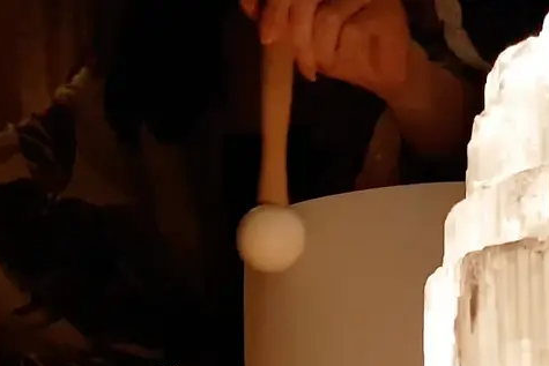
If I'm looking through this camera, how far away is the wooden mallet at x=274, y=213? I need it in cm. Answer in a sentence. The wooden mallet at x=274, y=213 lies at roughly 108.4 cm from the camera.
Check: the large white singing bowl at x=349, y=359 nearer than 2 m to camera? Yes
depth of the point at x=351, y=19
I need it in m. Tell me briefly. The depth of the point at x=351, y=19 is 1.094 m.
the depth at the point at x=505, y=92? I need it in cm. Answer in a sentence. In camera coordinates, the point at x=505, y=92 has a depth of 82.7 cm.
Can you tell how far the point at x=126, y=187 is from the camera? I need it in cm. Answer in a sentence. The camera is separated from the point at x=126, y=187 by 149.6 cm.
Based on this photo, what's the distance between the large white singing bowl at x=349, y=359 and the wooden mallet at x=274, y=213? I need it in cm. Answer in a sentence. The direct distance between the large white singing bowl at x=349, y=359 and the wooden mallet at x=274, y=213 works out to 11.3 cm.
